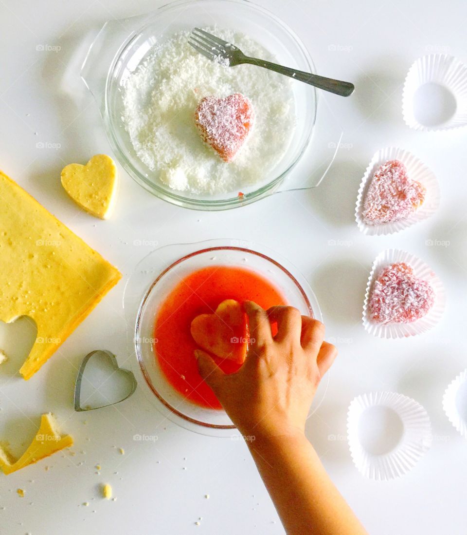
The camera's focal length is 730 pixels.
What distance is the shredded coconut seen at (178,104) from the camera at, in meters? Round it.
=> 0.72 m
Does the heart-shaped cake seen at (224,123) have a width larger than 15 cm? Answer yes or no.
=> no
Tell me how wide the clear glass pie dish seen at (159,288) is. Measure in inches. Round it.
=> 7 in
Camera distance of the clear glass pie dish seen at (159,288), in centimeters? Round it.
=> 72 cm
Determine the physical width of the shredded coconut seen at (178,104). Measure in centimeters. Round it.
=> 17 cm
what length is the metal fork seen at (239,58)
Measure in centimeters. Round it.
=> 17 cm
